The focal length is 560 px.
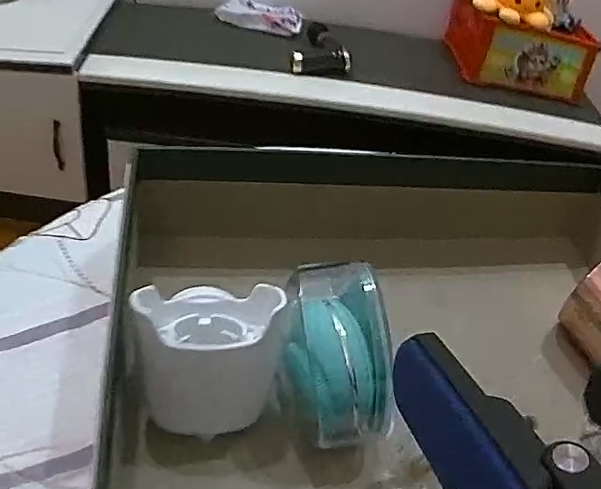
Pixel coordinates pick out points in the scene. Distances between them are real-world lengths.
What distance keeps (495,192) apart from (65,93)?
89.1 centimetres

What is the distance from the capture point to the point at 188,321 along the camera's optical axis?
0.635 feet

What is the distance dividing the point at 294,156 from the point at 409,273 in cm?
8.9

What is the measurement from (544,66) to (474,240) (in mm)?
1012

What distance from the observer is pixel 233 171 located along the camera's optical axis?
10.19 inches

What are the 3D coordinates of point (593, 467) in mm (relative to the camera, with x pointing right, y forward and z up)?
(48, 76, -35)

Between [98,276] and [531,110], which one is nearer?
[98,276]

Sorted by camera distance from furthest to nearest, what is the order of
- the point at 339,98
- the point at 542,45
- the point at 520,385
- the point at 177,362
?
the point at 542,45, the point at 339,98, the point at 520,385, the point at 177,362

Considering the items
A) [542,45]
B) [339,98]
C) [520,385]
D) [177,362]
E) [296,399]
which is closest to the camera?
[177,362]

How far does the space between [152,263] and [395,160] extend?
5.04 inches

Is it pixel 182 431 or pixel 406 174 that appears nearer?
pixel 182 431

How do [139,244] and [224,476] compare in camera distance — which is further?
[139,244]

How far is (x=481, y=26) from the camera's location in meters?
1.083

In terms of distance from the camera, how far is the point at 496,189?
0.967ft

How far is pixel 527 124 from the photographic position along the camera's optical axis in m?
1.078

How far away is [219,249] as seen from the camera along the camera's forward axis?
278 mm

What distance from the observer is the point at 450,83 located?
1139 mm

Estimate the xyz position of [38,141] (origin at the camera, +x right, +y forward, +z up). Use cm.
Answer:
(-52.6, 103.4, 20.5)

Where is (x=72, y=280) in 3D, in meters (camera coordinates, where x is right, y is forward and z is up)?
(-0.107, 0.252, -0.019)

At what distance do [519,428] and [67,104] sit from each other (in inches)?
41.31

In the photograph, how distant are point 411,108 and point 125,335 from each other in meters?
0.920

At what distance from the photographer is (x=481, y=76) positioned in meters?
1.149

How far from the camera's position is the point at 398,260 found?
0.978ft
